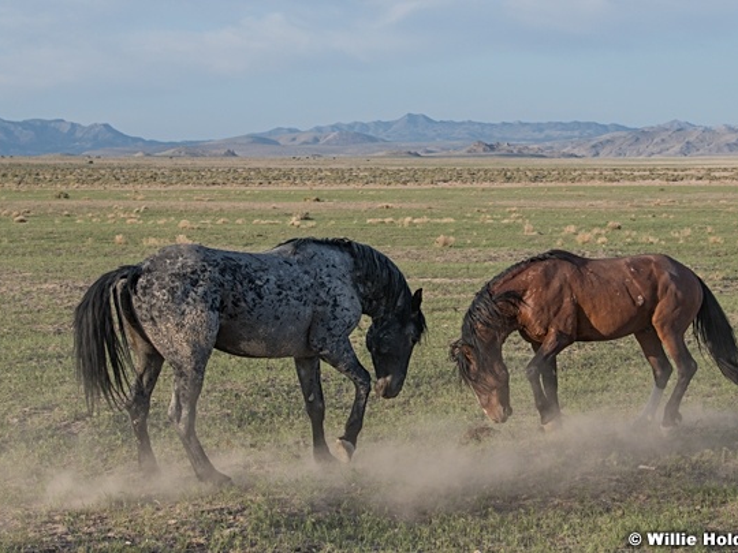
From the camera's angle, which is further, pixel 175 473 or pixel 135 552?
pixel 175 473

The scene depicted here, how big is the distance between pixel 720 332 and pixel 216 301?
232 inches

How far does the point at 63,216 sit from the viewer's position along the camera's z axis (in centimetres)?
7488

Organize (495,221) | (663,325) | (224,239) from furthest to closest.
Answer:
(495,221) → (224,239) → (663,325)

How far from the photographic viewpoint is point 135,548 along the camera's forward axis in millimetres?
10977

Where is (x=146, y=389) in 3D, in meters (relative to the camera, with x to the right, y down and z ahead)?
(-1.75, 0.90, 14.09)

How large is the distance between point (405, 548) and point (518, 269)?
5.30 metres

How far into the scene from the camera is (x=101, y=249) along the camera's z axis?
164ft

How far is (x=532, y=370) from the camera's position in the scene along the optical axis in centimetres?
1550

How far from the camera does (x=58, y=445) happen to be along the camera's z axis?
16.0 metres

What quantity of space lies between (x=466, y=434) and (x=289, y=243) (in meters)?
2.92

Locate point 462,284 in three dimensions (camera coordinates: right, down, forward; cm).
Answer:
(192, 17, 3652)

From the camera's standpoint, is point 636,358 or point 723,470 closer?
point 723,470

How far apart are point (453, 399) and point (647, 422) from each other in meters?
3.28

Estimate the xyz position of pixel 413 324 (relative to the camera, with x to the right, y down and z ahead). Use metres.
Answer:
(0.38, 0.41, 15.33)

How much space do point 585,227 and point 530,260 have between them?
47.4m

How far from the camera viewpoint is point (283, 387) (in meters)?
20.4

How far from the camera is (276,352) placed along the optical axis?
1396 cm

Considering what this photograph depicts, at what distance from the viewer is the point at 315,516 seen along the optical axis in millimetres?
12080

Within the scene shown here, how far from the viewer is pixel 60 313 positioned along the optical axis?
30.2m

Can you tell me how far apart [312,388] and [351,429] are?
60 centimetres

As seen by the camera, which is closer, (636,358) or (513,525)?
(513,525)

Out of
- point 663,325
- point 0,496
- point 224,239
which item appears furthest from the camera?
point 224,239
